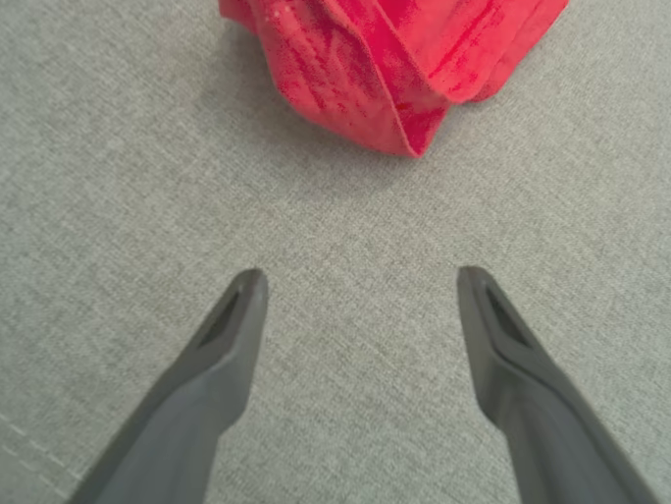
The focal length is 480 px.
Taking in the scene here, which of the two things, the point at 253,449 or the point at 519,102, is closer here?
the point at 253,449

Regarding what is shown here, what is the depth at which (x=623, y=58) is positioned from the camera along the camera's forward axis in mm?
238

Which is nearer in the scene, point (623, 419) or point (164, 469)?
point (164, 469)

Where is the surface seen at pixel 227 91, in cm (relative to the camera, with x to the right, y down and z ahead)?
(-3.6, -5.3, 16.0)

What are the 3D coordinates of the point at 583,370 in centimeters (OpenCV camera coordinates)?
(8.5, 4.1, 16.5)

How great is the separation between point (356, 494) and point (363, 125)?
0.104 meters

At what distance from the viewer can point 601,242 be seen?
186 millimetres

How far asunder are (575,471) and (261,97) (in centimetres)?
14.0

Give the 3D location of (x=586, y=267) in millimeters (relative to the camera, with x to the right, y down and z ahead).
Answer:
(94, 6, 179)

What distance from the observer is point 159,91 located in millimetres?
154

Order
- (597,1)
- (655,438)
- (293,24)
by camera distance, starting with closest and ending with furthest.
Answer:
(293,24) < (655,438) < (597,1)

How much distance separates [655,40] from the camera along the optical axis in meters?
0.259

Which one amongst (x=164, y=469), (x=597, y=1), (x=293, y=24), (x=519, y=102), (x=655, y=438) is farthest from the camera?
(x=597, y=1)

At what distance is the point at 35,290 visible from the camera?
0.134 meters

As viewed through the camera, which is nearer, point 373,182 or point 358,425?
point 358,425

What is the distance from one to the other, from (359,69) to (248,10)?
0.038 m

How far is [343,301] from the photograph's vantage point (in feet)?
0.492

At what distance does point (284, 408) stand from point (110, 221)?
0.074 m

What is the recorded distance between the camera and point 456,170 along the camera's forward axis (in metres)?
0.176

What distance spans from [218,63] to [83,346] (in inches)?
3.87

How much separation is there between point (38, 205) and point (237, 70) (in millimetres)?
75

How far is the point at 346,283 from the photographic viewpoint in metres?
0.152

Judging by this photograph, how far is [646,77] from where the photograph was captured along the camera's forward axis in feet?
0.786
